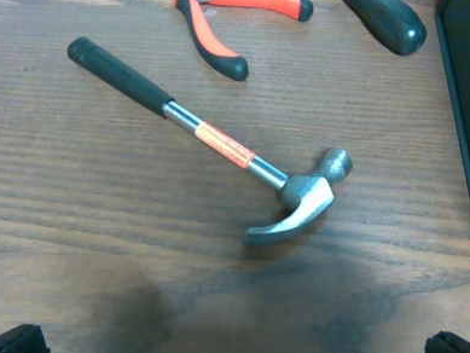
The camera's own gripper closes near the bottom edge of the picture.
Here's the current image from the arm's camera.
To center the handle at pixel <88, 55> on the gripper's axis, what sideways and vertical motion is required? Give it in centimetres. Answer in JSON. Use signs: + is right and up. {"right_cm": -8.9, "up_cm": 5.4}
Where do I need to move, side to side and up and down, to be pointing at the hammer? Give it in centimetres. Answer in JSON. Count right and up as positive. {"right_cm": 3.1, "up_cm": 0.1}
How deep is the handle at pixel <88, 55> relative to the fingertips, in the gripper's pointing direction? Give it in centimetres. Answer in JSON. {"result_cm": 18.0}
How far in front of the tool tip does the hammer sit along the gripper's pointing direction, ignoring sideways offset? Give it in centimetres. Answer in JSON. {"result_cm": 9.8}
